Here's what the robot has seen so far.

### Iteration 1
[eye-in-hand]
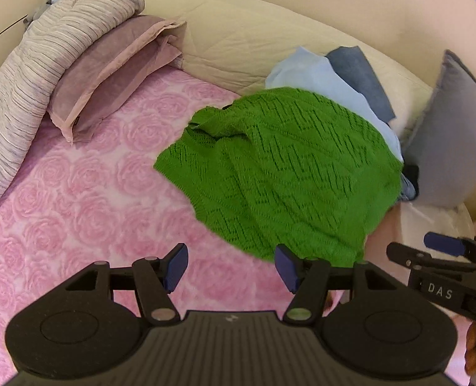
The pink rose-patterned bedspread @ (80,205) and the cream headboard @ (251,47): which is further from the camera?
cream headboard
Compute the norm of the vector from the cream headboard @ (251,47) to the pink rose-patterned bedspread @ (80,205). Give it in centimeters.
57.4
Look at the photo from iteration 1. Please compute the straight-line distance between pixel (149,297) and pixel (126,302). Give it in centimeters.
37.6

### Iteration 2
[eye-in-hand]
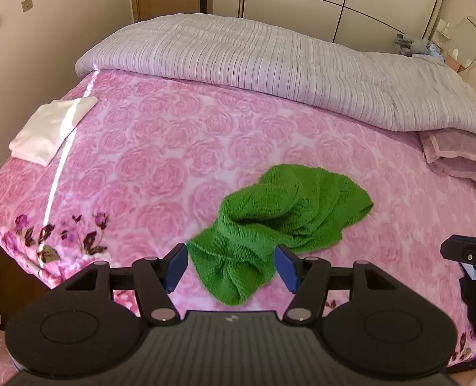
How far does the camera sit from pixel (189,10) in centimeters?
156.5
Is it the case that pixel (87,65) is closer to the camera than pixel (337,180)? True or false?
false
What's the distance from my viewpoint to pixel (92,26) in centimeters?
130.5

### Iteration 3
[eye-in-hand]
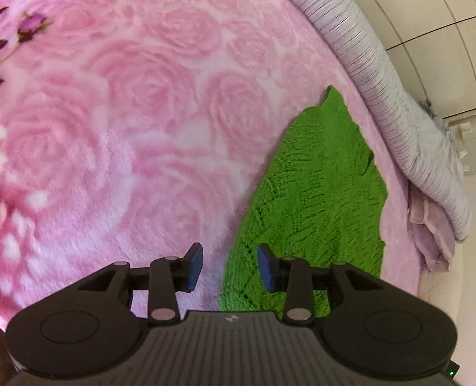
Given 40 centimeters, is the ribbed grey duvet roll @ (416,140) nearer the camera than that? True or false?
false
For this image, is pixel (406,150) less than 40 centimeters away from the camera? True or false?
false
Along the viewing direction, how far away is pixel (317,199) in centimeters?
29.0
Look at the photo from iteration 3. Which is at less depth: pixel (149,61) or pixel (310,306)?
pixel (310,306)
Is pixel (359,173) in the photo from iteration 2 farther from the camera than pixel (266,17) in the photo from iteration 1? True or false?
true
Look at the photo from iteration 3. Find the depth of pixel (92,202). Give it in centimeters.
14.6
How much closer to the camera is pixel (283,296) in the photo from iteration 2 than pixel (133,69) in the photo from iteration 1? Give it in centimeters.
13.4
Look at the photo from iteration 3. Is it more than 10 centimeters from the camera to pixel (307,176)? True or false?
true
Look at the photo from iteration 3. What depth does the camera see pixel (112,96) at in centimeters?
16.6
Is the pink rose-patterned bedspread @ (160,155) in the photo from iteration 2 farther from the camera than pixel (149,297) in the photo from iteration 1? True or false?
true
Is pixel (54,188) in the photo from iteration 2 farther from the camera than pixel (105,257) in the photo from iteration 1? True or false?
true
